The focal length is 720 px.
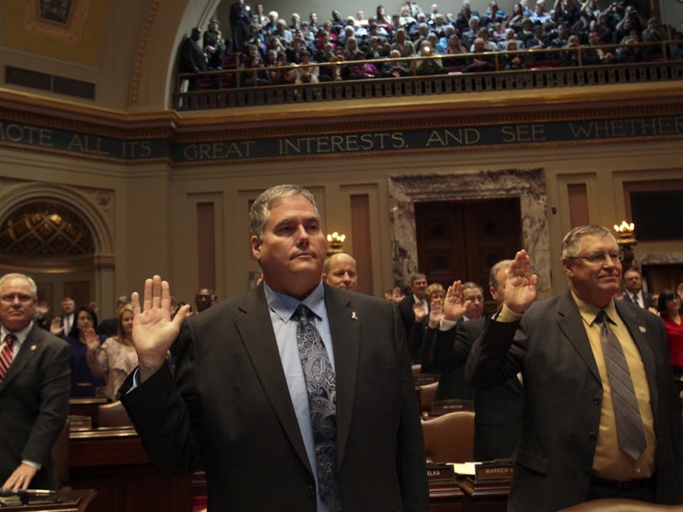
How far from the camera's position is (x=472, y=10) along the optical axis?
51.0 feet

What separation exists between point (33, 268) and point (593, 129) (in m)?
9.17

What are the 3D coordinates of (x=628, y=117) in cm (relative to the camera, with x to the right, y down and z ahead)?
(448, -218, 1165)

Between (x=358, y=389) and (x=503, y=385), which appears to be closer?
(x=358, y=389)

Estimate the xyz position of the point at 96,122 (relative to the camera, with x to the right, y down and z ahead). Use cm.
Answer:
(-382, -209, 1099)

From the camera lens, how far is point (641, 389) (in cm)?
263

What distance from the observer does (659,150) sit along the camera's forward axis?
11617 mm

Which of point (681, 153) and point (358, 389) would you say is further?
point (681, 153)

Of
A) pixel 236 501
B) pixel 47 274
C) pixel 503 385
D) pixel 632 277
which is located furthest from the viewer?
pixel 47 274

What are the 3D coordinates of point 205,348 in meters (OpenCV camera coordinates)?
(-0.35, 0.24, 1.83)

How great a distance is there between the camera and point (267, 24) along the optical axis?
1387cm

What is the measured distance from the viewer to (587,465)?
2.52 meters

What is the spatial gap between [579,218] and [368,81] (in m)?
3.98

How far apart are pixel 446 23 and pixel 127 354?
32.2 ft

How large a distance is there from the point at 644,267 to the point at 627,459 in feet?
31.8

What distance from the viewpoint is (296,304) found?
192 cm

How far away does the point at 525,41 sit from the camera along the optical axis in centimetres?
1278

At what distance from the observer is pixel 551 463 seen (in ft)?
8.34

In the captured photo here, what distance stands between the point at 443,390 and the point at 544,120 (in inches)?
313

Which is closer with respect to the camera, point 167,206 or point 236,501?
point 236,501

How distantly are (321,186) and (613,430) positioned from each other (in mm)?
9368

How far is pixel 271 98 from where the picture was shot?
11873mm

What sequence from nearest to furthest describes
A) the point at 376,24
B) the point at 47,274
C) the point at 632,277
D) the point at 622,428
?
the point at 622,428
the point at 632,277
the point at 47,274
the point at 376,24
